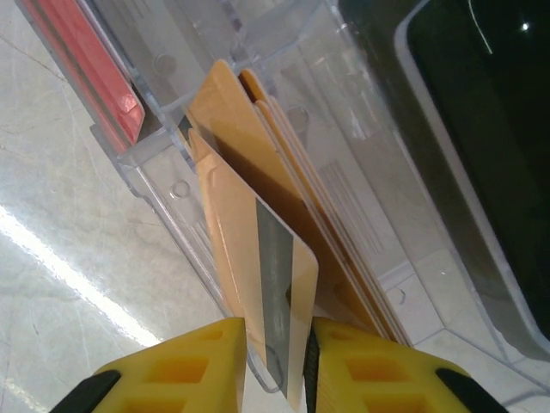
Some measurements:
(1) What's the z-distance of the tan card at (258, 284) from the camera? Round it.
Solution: roughly 3 inches
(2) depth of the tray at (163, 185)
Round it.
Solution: roughly 5 inches
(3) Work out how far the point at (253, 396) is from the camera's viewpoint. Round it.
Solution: roughly 6 inches
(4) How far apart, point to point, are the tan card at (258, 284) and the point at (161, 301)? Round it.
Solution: roughly 3 inches
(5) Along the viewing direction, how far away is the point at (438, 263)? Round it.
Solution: roughly 6 inches
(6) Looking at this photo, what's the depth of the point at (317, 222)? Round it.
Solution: roughly 3 inches
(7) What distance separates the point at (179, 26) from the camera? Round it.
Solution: roughly 5 inches
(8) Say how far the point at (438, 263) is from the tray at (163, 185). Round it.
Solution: roughly 5 inches
